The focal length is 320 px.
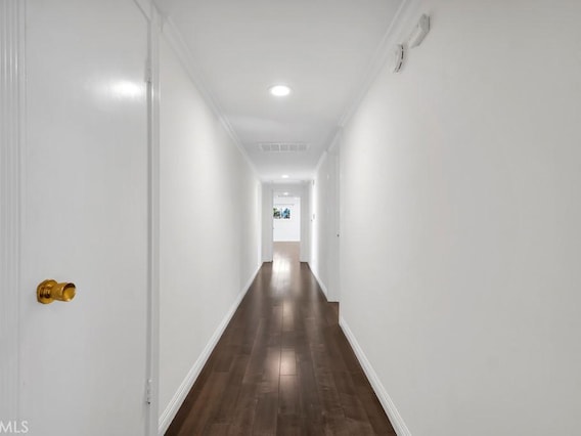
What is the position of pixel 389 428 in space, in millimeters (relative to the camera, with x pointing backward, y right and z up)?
(-1917, 594, -1264)

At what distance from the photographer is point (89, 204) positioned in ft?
3.56

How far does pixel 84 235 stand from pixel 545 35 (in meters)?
1.46

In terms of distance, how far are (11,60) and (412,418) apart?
2128 millimetres

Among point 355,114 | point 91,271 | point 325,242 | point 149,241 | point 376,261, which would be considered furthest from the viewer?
point 325,242

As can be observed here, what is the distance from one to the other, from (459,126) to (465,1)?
1.43 feet

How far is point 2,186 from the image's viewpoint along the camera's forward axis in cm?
75

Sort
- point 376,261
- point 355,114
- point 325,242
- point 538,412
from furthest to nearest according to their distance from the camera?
point 325,242 → point 355,114 → point 376,261 → point 538,412

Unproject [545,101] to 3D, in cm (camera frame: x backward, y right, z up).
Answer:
(-81, 65, 29)

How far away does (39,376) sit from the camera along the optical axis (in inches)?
33.9

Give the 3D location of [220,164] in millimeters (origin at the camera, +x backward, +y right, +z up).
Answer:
(-3412, -756, 579)

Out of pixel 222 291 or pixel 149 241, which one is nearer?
pixel 149 241

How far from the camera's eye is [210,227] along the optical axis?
2979mm

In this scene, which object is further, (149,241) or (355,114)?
(355,114)

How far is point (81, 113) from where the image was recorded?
1027mm

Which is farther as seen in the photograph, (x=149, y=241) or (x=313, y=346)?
(x=313, y=346)

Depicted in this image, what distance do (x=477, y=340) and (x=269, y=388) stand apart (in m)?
1.71

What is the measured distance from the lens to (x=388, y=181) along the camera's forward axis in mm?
2065

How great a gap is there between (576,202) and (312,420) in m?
1.88

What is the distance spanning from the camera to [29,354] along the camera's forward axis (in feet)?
2.72

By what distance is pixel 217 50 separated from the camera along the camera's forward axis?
206 cm

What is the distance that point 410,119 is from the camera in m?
1.68

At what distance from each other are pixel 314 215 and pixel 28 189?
665 centimetres
